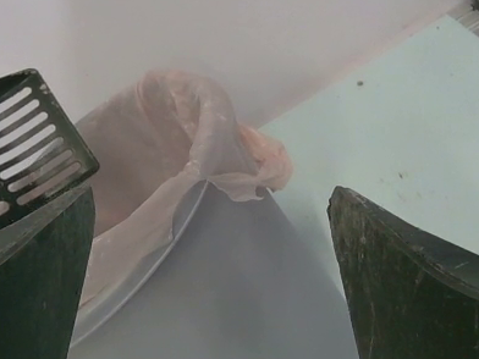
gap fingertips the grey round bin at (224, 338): 17.8 cm.
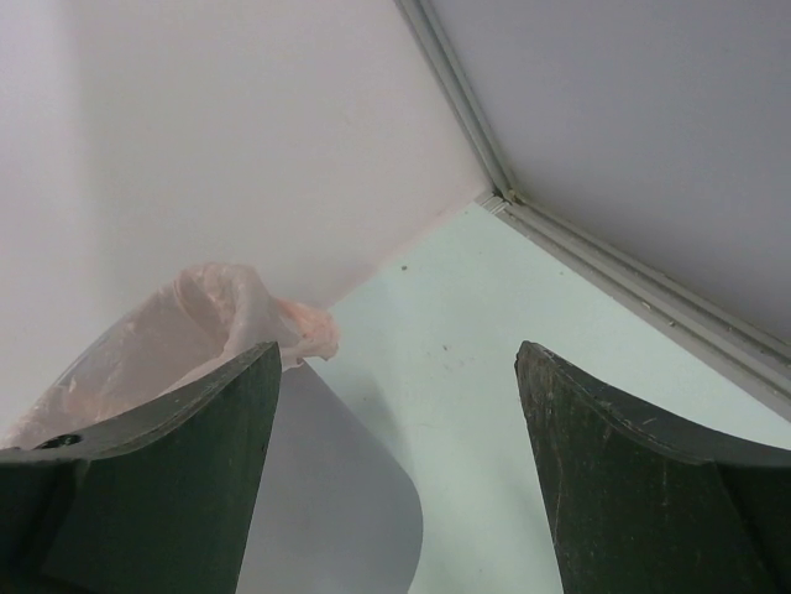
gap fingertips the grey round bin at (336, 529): 24.3 cm.
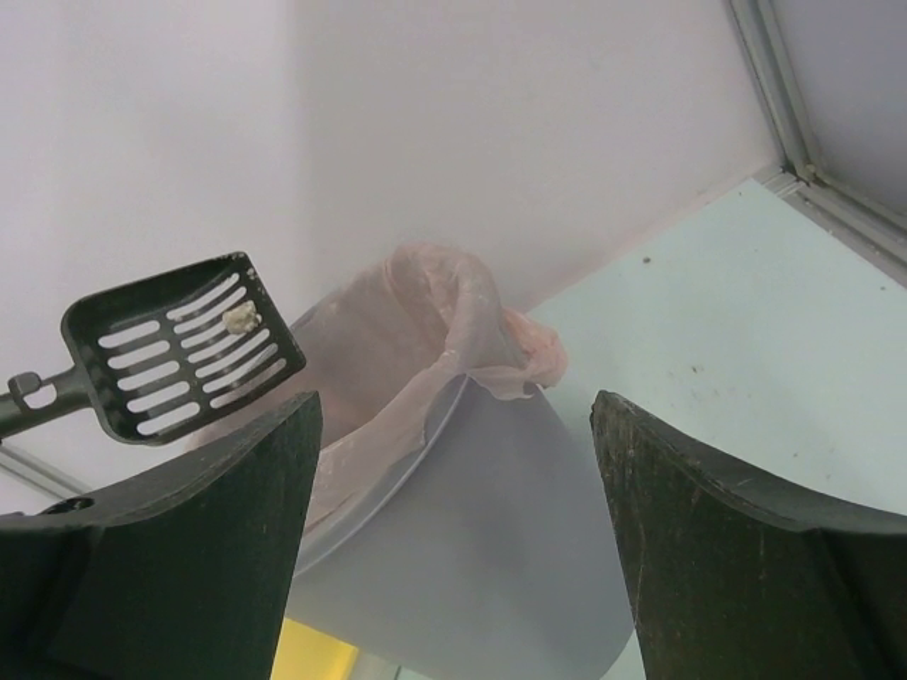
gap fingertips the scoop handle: 26.0 cm.
